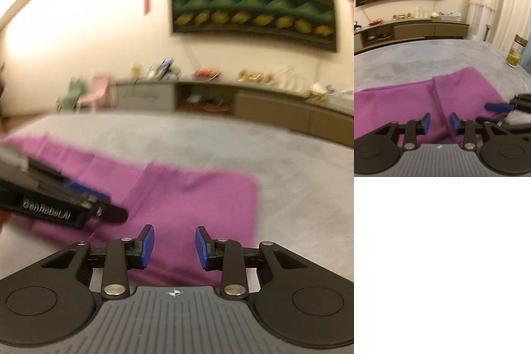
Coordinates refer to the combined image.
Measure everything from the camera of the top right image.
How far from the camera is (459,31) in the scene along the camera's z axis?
1417mm

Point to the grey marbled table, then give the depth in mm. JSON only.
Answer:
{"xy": [425, 57], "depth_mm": 325}

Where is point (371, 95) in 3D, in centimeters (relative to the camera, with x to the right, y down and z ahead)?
(-14.5, 1.3, 17.1)

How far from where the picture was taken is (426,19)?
1.14 meters

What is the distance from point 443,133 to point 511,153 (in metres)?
0.11

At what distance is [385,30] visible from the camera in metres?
1.19

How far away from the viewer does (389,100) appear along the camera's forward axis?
17.8cm

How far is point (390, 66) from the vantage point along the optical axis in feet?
0.90

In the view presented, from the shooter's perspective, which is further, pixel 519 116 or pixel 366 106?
pixel 519 116

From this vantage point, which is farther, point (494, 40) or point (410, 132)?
point (494, 40)

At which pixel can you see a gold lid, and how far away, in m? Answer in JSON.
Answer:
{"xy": [521, 40], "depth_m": 0.294}

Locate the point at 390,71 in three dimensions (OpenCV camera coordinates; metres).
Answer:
(-0.143, -0.049, 0.256)

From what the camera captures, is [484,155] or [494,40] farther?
[494,40]

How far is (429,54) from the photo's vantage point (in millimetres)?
339

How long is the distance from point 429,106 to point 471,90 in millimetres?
101

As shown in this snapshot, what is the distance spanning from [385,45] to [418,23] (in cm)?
53.9

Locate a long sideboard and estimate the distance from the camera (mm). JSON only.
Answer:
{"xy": [412, 30], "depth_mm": 1147}

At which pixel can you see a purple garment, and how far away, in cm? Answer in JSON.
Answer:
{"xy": [398, 106], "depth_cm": 17.4}

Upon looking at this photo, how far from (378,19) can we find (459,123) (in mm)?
1685

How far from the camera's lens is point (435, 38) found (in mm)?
1399

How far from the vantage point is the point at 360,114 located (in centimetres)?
14.4
